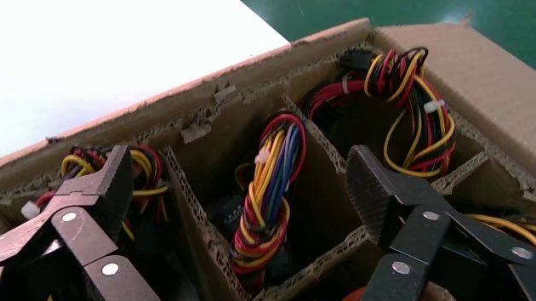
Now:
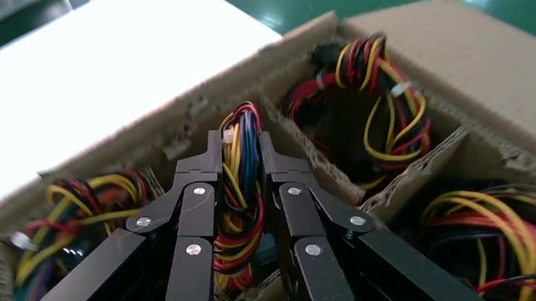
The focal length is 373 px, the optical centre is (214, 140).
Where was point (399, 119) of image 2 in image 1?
[425, 136]
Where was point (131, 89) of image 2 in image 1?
[121, 64]
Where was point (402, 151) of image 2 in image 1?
[423, 168]
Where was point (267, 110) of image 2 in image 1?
[289, 108]
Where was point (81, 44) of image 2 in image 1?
[72, 8]
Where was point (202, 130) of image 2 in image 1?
[224, 118]
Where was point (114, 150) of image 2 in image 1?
[131, 124]
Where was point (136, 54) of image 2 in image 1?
[130, 28]
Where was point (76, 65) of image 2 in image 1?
[65, 29]
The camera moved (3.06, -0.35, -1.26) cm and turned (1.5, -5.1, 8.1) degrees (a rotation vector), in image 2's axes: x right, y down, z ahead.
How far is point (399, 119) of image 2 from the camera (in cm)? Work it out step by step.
Same point in image 1: (425, 136)
Lens distortion: small
Without the rotation = (425, 136) rotated by (-1.5, 5.1, -8.1) degrees = (469, 112)
Shift in x = 469 − 399 = 70 px
Pixels from centre = 469 − 214 = 255 px
Depth = (focal length × move right − pixels from centre × move ahead) ÷ shift = (373 × 3.06 − 255 × (-1.26)) ÷ 70 = (1141.38 − (-321.3)) ÷ 70 = 1462.68 ÷ 70 = 20.9 cm
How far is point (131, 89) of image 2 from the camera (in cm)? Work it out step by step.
Same point in image 1: (121, 64)
Lens distortion: small
Without the rotation = (121, 64) rotated by (-1.5, 5.1, -8.1) degrees = (147, 87)
Shift in x = 147 − 131 = 16 px
Pixels from centre = 147 − 214 = -67 px
Depth = (focal length × move right − pixels from centre × move ahead) ÷ shift = (373 × 3.06 − (-67) × (-1.26)) ÷ 16 = (1141.38 − 84.42) ÷ 16 = 1056.96 ÷ 16 = 66.1 cm
